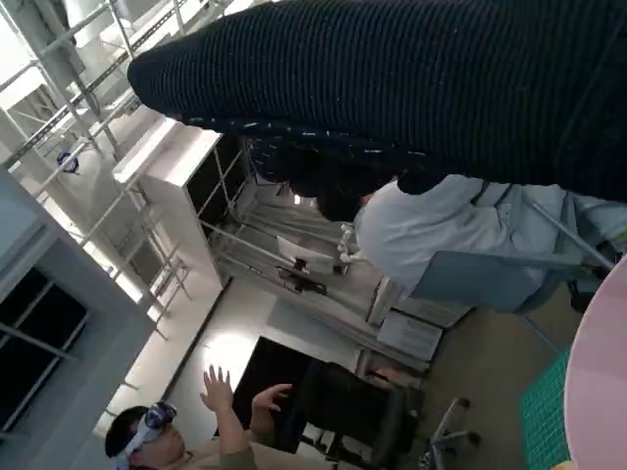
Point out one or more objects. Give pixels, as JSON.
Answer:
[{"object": "person", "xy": [178, 443]}]

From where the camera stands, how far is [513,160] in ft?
0.199

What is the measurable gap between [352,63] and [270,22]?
0.017 m

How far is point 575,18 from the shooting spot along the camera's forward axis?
5.1 cm

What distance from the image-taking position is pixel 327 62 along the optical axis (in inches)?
2.51

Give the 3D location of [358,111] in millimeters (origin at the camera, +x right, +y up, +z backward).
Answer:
(7, 20, -65)

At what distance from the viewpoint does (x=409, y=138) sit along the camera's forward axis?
6.4 cm

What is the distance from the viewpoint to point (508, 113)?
0.188ft

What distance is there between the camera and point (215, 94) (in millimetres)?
72

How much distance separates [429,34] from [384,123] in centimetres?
1.4

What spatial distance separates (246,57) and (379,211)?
40.59 inches

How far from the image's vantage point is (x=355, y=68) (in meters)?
0.063

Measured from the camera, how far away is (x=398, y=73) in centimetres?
6.1

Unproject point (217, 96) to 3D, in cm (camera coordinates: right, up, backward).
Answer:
(-1.8, 2.5, -7.3)
